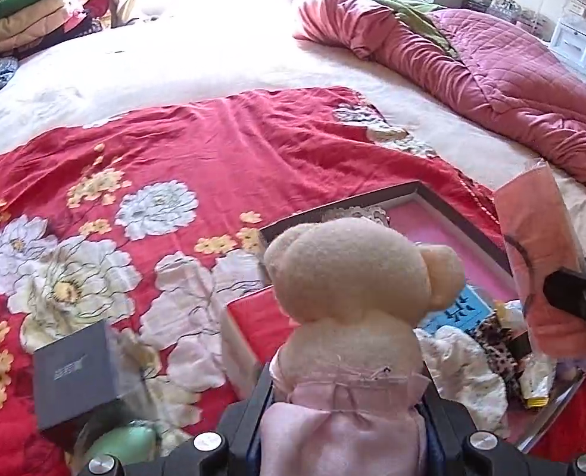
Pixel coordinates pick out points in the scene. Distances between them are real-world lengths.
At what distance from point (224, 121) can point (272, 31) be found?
80.2 cm

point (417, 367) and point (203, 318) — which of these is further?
point (203, 318)

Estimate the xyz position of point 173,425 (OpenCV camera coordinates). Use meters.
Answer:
(-0.098, 0.140, 0.245)

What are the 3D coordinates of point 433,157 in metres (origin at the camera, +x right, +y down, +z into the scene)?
(0.224, -0.135, 0.557)

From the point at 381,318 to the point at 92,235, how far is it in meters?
0.401

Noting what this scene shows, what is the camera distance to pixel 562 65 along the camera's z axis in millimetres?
782

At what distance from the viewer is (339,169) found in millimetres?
499

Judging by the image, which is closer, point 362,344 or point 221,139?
point 362,344

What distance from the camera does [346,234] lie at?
0.101m

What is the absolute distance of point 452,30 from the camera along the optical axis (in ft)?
3.058

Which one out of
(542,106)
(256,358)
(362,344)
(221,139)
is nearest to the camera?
(362,344)

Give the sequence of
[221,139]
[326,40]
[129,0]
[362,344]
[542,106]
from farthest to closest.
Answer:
1. [129,0]
2. [326,40]
3. [542,106]
4. [221,139]
5. [362,344]

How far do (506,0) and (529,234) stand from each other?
2793 millimetres

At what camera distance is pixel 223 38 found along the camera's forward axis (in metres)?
1.071

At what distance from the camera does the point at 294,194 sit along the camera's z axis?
0.451 m

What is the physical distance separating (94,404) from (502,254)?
1.334 ft

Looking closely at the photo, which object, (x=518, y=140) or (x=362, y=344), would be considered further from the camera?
(x=518, y=140)

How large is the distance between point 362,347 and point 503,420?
0.768 feet

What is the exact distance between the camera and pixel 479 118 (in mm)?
697

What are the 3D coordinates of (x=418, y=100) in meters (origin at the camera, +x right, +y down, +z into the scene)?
(0.278, -0.326, 0.770)

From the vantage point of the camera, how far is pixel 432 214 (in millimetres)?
434

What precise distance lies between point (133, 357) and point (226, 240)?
0.523ft

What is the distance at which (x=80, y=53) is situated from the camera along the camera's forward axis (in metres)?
1.066
